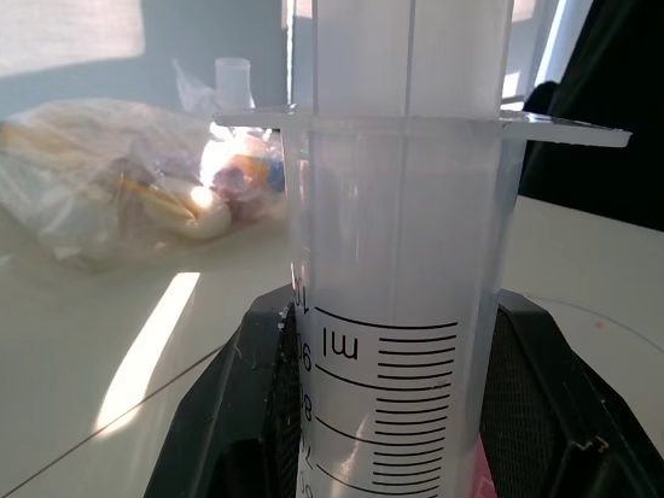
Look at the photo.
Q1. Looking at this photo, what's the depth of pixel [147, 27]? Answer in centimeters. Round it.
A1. 83 cm.

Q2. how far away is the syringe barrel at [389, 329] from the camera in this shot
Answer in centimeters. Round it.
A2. 7 cm.

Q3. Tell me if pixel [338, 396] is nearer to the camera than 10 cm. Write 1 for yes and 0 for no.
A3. 1

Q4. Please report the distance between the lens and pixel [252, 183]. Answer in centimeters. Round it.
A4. 48 cm.

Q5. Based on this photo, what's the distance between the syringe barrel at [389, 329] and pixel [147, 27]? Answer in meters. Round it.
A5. 0.91 m.

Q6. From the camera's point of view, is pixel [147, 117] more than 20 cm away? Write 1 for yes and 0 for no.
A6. 1

